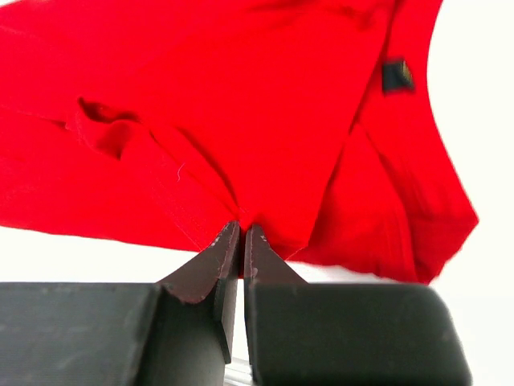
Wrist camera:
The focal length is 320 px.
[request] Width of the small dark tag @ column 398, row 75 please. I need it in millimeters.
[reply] 15
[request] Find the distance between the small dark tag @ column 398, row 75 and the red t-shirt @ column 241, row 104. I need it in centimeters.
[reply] 10
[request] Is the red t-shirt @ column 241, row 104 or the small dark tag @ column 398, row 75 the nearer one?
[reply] small dark tag
